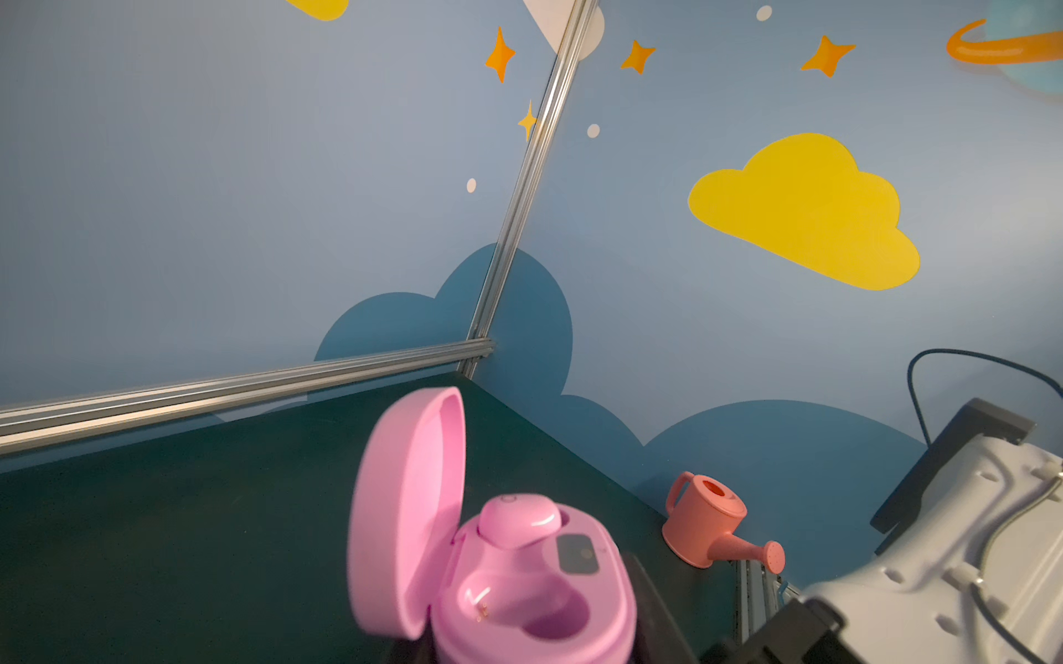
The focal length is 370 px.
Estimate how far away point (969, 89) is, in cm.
50.2
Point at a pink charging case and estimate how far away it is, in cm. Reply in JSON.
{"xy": [518, 586], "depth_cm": 7.8}
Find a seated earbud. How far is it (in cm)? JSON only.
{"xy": [533, 524], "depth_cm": 8.9}
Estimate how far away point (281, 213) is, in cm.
45.9
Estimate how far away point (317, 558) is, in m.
0.404
